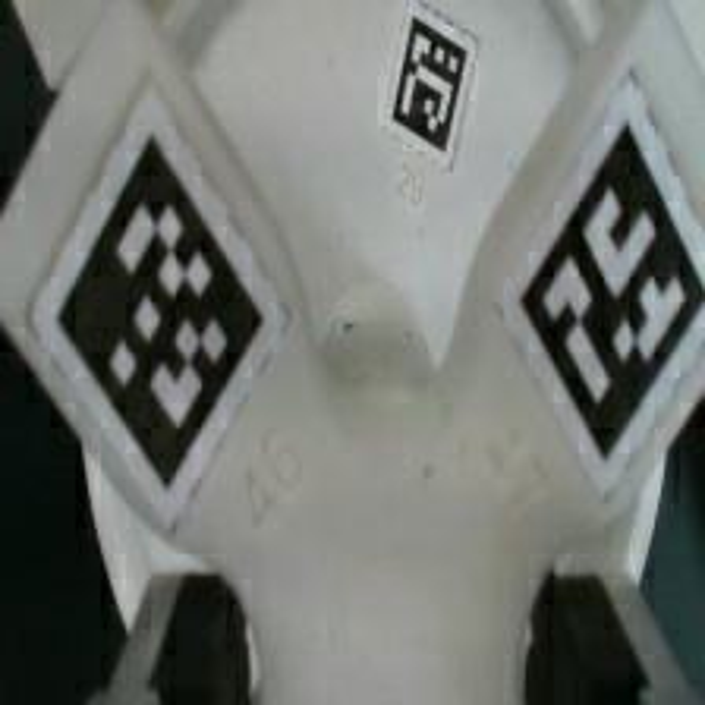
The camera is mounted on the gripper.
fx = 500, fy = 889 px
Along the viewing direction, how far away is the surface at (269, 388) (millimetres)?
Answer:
Around 67 millimetres.
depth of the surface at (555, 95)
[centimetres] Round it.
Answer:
Around 17 centimetres.
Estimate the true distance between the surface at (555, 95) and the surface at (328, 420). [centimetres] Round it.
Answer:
Around 14 centimetres.
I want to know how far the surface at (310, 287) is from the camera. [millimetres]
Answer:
Around 180 millimetres.
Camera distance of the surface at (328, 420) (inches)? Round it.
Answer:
Around 3 inches.
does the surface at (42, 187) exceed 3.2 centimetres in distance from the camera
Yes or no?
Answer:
Yes.
